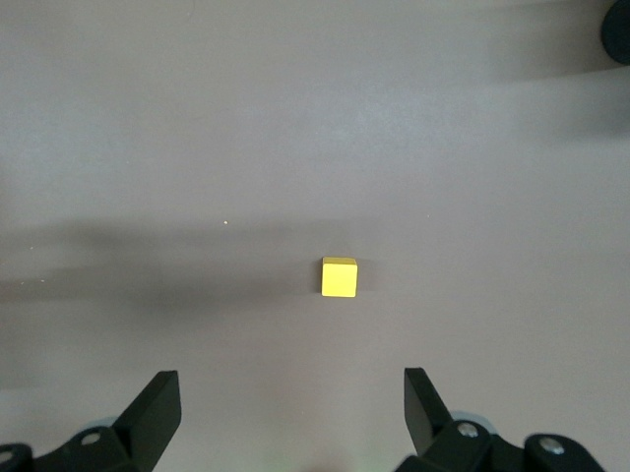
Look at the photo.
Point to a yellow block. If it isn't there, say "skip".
(x=340, y=278)
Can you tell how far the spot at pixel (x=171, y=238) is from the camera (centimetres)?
58.9 centimeters
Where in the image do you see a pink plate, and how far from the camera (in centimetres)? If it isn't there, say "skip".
skip
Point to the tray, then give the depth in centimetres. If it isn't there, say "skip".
skip
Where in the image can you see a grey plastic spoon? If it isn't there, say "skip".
skip
